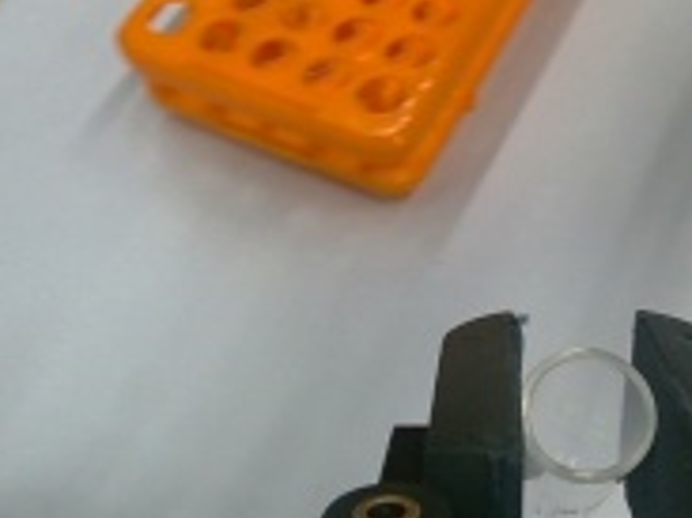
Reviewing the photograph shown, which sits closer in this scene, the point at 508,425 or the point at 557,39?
the point at 508,425

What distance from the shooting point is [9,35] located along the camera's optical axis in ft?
1.343

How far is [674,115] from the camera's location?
0.341 m

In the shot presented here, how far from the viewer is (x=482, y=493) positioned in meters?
0.076

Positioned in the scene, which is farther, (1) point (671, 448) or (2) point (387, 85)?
(2) point (387, 85)

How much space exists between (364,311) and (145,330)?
0.082 meters

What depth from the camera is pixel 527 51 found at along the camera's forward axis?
368 mm

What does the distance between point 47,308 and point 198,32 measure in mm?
119

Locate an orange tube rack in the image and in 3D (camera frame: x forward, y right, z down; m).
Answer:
(380, 5), at (0.336, 0.015, -0.100)

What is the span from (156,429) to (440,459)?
0.241m

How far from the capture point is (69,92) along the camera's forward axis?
388 mm

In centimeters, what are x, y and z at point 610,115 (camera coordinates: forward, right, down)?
(34.5, 11.5, -6.2)

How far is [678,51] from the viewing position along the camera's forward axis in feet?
1.173

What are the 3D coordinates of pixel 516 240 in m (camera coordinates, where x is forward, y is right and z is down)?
(0.321, 0.068, -0.008)

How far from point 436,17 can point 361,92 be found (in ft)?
0.163

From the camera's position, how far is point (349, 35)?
328 millimetres

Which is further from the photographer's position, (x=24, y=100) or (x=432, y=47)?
(x=24, y=100)

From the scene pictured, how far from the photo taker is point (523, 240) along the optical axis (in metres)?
0.320
